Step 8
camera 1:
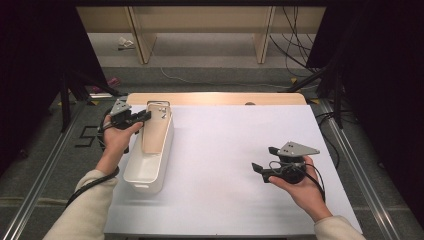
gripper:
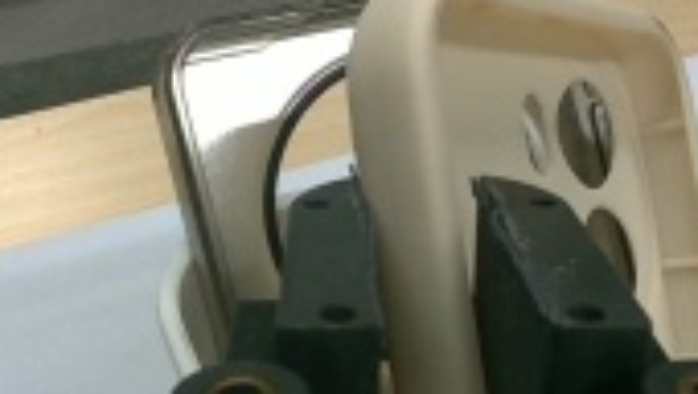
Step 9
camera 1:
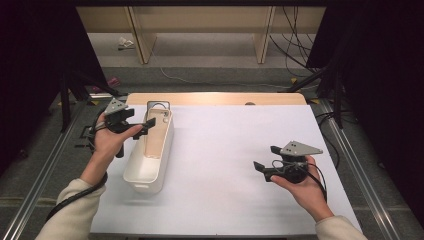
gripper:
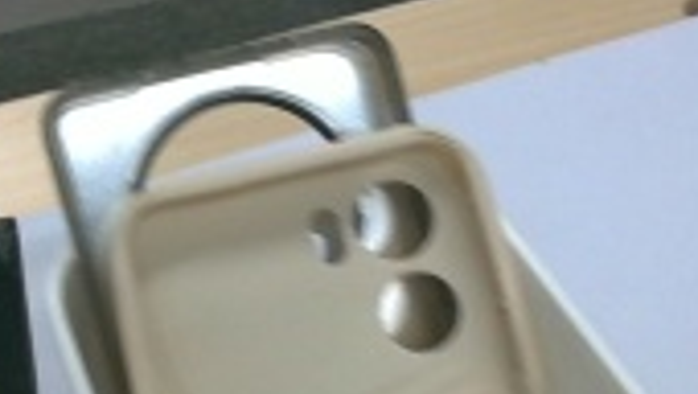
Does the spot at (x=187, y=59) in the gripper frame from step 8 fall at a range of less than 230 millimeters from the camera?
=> yep
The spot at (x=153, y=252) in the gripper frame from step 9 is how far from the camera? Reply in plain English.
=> In camera coordinates, the spot at (x=153, y=252) in the gripper frame from step 9 has a depth of 184 millimeters.
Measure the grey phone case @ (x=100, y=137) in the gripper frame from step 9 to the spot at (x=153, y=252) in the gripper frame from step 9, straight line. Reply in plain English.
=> As the crow flies, the grey phone case @ (x=100, y=137) in the gripper frame from step 9 to the spot at (x=153, y=252) in the gripper frame from step 9 is 26 millimeters.
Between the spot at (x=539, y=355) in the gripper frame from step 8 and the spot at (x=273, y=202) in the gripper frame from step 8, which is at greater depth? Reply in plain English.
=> As for the spot at (x=539, y=355) in the gripper frame from step 8 and the spot at (x=273, y=202) in the gripper frame from step 8, the farther away is the spot at (x=273, y=202) in the gripper frame from step 8.
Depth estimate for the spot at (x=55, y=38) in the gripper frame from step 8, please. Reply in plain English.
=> The depth at the spot at (x=55, y=38) in the gripper frame from step 8 is 1592 millimeters.
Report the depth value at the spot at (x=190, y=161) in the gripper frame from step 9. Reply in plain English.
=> The distance from the camera to the spot at (x=190, y=161) in the gripper frame from step 9 is 384 millimeters.
